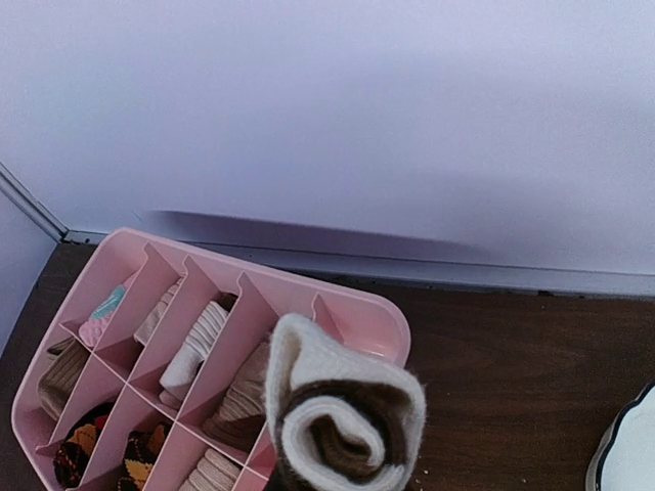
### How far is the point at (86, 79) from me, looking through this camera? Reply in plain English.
From the lens, the point at (86, 79) is about 212 millimeters away.

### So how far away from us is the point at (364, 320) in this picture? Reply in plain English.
The point at (364, 320) lies at roughly 207 millimeters from the camera.

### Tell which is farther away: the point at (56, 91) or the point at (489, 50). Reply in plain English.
Between the point at (56, 91) and the point at (489, 50), the greater distance from the camera belongs to the point at (56, 91).

